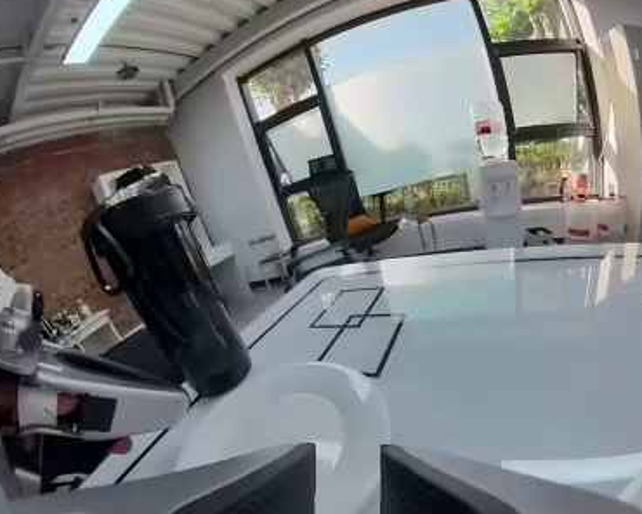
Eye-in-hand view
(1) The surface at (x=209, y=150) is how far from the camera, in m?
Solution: 3.083 m
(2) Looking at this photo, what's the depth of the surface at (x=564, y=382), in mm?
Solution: 112 mm
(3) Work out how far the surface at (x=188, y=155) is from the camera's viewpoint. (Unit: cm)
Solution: 321.5 cm
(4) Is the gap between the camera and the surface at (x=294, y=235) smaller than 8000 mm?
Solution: Yep
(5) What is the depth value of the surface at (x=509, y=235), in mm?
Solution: 1839 mm
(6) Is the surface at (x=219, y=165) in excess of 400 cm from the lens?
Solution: Nope
